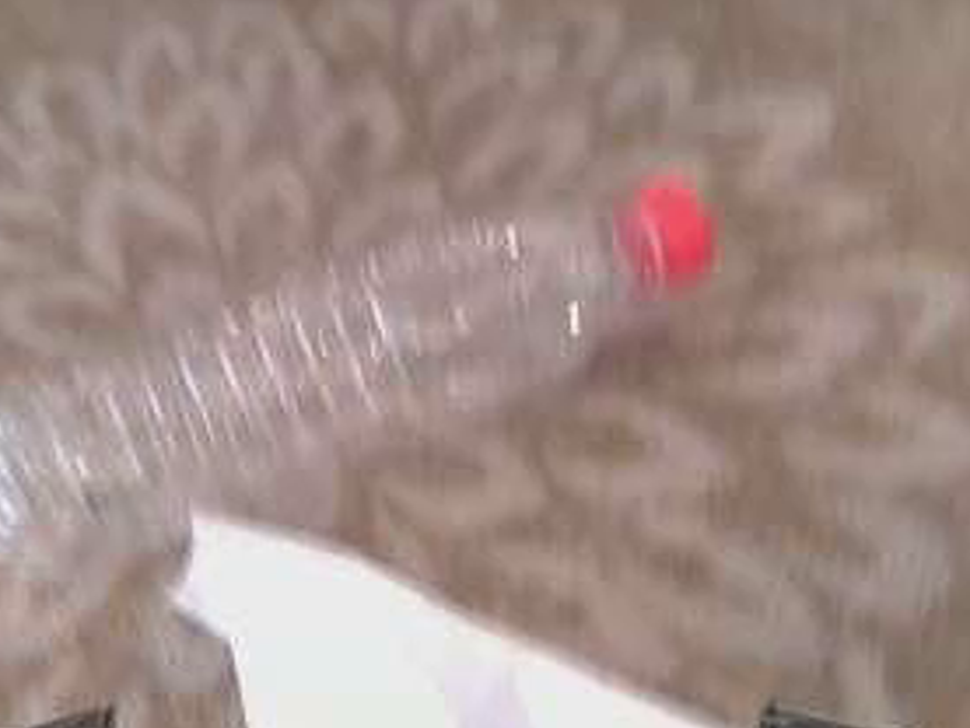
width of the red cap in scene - 0.027 metres
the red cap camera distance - 0.408 metres
